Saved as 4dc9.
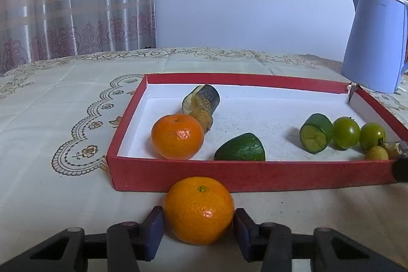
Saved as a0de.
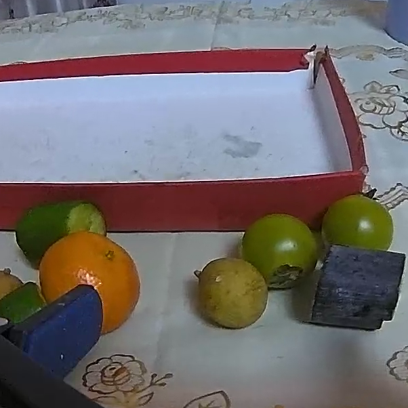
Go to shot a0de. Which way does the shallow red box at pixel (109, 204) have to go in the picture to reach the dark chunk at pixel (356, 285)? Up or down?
Down
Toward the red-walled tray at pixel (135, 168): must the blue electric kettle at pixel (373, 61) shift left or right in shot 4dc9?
Left
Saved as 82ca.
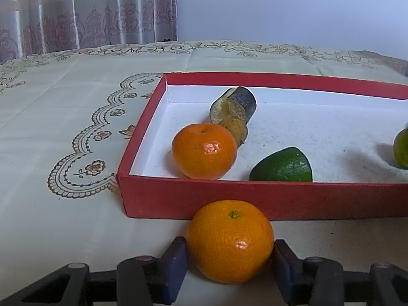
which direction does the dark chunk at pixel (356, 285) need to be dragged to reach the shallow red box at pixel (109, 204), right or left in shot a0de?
Left
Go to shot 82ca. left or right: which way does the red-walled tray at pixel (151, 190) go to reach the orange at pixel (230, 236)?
Right
